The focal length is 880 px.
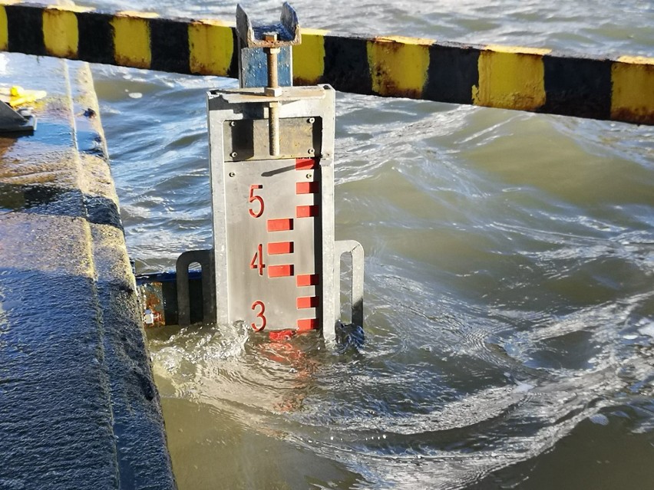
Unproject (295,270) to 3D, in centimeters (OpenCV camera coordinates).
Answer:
(-12, 9, 327)

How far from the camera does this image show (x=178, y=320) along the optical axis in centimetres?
334

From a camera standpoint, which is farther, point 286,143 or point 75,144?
point 75,144

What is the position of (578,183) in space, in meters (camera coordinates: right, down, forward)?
(1.76, -0.43, 6.18)

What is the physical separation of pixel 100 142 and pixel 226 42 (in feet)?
3.15

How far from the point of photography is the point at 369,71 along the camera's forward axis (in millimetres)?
3377

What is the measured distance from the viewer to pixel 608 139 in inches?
284

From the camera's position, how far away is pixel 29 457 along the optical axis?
1957 millimetres

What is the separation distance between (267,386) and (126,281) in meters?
0.77

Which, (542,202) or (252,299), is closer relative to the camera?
(252,299)

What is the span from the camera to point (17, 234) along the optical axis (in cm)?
302

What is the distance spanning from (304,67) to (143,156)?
3492 millimetres

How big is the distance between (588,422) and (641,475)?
34cm

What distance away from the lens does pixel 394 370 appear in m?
3.54

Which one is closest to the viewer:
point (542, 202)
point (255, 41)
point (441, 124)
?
point (255, 41)

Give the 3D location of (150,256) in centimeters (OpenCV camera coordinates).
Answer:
(-97, 6, 487)

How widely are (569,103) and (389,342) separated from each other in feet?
4.14

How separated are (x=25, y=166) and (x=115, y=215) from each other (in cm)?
61

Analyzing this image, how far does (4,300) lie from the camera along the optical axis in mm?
2602

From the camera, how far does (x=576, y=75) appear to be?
3.18 metres

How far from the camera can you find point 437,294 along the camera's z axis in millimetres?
4477

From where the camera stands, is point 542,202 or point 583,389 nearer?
point 583,389

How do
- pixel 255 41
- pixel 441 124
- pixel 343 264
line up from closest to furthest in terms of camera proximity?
pixel 255 41
pixel 343 264
pixel 441 124
